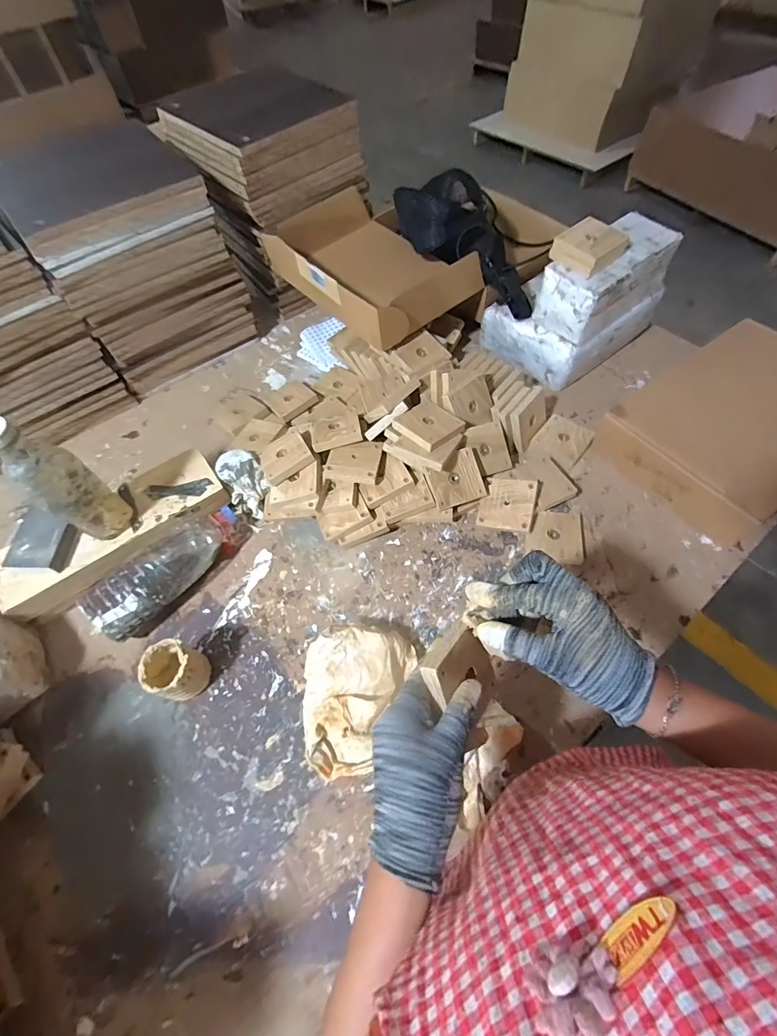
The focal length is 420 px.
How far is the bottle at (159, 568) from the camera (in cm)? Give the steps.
Endpoints: (86, 617), (237, 516)
Physical size ≈ 27.4 cm
Size in pixels = √((237 - 86)² + (617 - 516)²) = 182 px
Depth = focal length × physical size / size in pixels = 420 × 27.4 / 182 = 63.2 cm
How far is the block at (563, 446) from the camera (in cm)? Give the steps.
Endpoints: (537, 432), (584, 454)
Physical size ≈ 9.2 cm
Size in pixels = √((584 - 537)² + (454 - 432)²) = 52 px
Depth = focal length × physical size / size in pixels = 420 × 9.2 / 52 = 74.3 cm
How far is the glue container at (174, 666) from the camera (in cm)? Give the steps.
Endpoints: (137, 670), (212, 670)
Physical size ≈ 10.0 cm
Size in pixels = 212 - 137 = 75 px
Depth = focal length × physical size / size in pixels = 420 × 10.0 / 75 = 56.0 cm
